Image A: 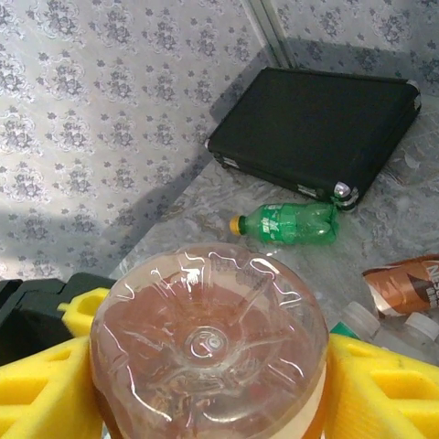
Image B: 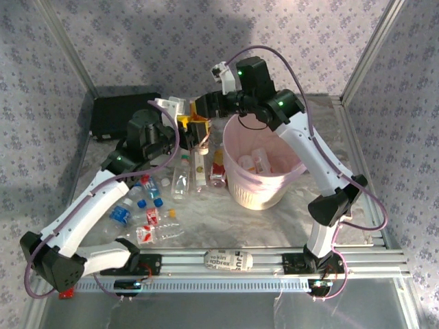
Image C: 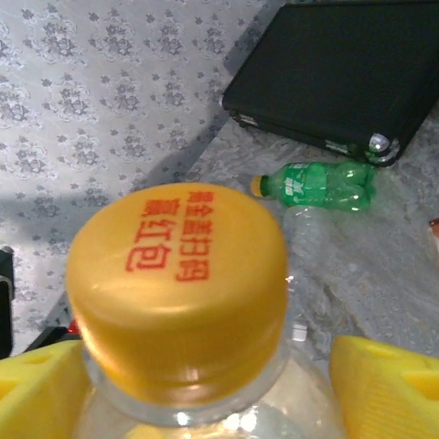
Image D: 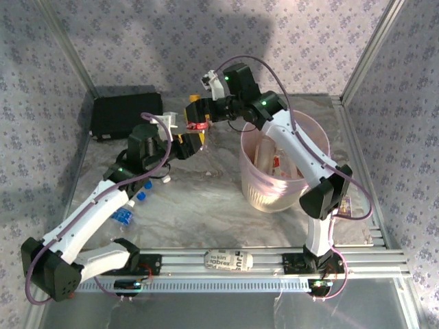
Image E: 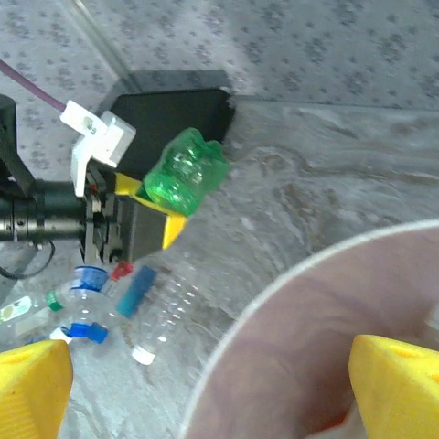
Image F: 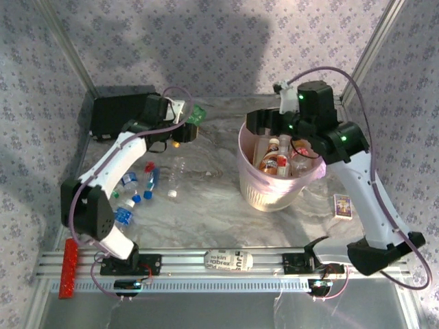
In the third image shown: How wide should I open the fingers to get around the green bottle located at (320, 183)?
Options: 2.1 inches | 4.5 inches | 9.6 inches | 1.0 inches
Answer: 2.1 inches
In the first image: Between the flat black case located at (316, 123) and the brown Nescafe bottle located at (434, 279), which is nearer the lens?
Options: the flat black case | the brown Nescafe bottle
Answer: the brown Nescafe bottle
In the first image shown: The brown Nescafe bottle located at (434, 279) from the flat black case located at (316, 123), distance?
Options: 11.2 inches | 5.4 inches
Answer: 11.2 inches
